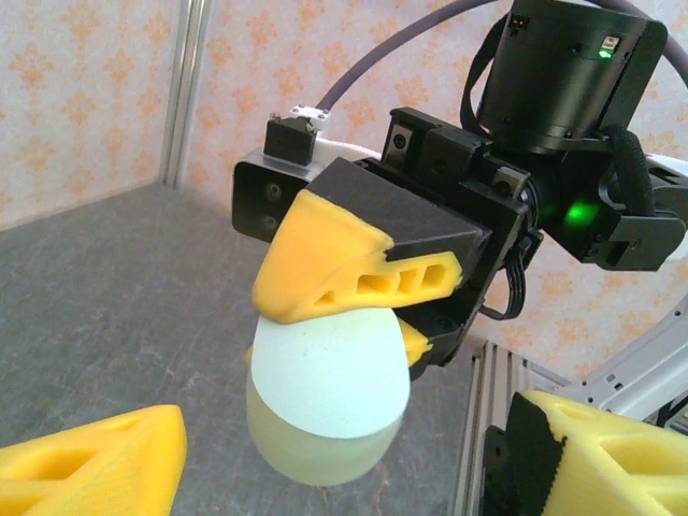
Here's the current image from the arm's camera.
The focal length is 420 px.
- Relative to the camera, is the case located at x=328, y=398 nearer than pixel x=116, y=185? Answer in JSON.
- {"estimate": true}
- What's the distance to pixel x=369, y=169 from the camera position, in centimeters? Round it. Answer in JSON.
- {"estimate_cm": 17}
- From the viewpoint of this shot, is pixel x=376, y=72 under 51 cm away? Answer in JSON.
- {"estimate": false}
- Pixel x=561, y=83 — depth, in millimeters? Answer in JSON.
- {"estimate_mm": 182}
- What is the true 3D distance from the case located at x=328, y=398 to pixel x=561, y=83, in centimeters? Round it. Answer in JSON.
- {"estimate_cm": 17}
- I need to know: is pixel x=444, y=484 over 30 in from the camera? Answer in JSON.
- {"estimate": false}
